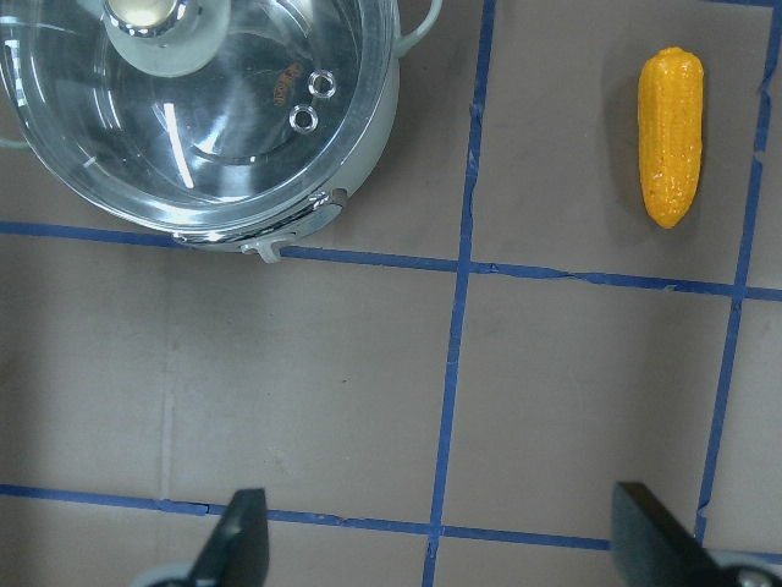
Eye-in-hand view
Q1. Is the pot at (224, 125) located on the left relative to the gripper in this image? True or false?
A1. true

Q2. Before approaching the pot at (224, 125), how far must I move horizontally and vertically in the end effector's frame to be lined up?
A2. 0.141 metres left / 0.160 metres up

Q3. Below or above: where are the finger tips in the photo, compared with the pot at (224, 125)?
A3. below

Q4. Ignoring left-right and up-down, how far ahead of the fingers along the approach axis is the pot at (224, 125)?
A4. 0.282 metres

